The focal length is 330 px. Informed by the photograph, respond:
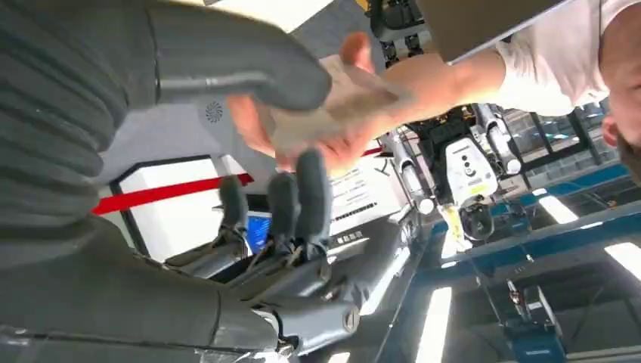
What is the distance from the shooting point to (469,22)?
0.216 metres

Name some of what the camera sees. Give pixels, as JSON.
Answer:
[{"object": "card", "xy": [341, 101]}]

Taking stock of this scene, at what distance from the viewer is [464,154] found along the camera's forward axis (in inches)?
73.18

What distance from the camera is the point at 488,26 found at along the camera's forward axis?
8.26 inches
